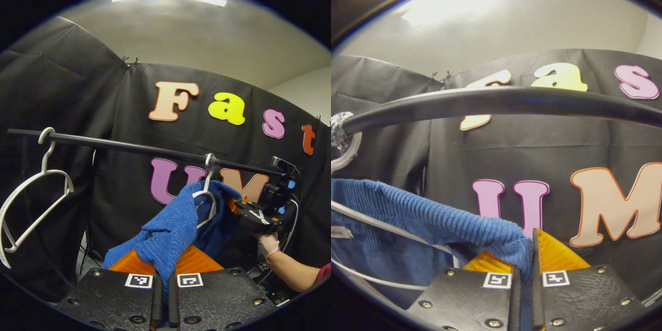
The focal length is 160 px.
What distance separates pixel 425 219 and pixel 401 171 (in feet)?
2.094

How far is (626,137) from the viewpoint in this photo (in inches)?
13.76

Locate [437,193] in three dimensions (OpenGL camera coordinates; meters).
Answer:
(-0.289, -0.148, -0.690)

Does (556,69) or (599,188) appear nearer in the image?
(599,188)

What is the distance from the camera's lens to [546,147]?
47.2cm

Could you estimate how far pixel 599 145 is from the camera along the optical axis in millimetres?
393

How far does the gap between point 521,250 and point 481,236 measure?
33mm

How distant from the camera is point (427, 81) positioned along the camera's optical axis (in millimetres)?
761

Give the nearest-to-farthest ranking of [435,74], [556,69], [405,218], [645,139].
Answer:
[405,218] → [645,139] → [556,69] → [435,74]

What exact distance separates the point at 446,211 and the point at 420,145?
0.705m

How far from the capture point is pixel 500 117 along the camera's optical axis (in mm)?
574

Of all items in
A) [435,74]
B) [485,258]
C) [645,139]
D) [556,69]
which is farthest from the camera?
[435,74]

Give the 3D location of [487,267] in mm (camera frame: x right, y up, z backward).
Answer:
(-10, -78, -83)

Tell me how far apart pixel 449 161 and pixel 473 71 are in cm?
62.8

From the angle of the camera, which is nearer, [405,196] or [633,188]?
[405,196]

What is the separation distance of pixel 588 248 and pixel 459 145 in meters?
0.684

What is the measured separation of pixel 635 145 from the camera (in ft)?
1.087

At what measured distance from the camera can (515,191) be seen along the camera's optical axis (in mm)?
504

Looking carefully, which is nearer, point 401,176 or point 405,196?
point 405,196

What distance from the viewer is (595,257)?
1.164 feet

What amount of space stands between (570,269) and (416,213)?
0.126 m

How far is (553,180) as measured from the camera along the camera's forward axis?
448mm

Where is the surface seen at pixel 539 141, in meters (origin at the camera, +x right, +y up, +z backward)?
(0.141, 0.091, -0.485)
